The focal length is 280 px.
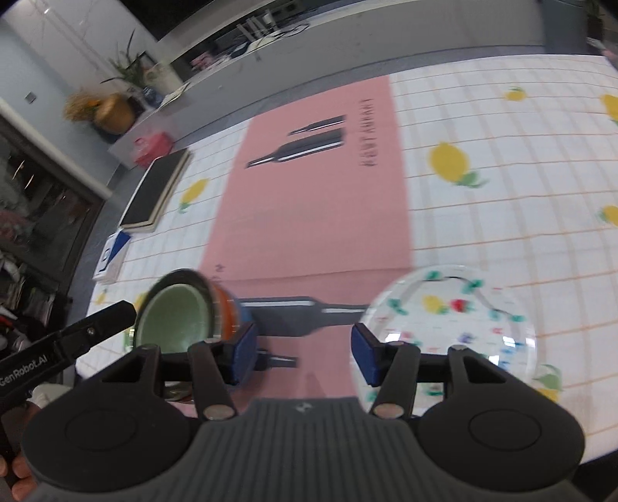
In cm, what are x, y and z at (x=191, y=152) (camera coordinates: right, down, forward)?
(-26.5, -25.4, 61.6)

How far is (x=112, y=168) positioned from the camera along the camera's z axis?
7.202 feet

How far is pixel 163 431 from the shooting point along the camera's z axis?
0.152ft

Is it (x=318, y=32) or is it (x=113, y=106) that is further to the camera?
(x=113, y=106)

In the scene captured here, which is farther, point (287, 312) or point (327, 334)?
point (287, 312)

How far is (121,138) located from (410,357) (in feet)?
8.368

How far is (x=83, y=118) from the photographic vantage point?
1.644 metres

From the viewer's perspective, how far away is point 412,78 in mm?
405

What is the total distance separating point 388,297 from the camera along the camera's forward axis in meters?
0.240

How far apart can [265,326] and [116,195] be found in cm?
250.6

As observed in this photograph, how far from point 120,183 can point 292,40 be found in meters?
1.973

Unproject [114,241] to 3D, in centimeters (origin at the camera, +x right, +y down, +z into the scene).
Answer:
(-43.0, -4.3, 55.8)

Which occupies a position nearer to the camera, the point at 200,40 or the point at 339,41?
the point at 339,41

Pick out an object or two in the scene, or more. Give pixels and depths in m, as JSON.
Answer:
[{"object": "pink runner", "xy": [321, 216], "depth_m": 0.352}, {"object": "fruit-patterned plate", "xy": [452, 328], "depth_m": 0.207}]

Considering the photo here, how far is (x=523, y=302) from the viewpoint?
0.661 feet

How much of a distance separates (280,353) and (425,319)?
0.153 m

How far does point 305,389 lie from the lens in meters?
0.262

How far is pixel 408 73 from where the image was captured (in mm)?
418
